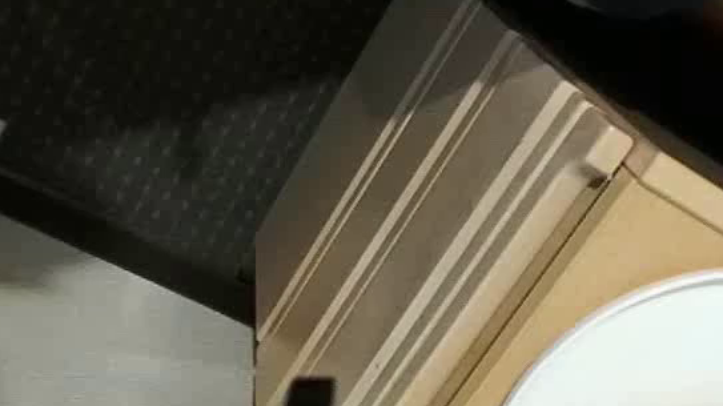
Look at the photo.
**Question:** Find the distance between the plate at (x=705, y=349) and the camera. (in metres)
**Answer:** ~0.535 metres

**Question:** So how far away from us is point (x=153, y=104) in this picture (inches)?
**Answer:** ~49.6 inches

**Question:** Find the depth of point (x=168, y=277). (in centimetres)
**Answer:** ~126.7 centimetres

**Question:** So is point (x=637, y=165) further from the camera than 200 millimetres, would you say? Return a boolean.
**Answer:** true

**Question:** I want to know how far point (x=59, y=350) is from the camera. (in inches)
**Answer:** ~39.5 inches

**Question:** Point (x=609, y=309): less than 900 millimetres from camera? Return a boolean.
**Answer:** true

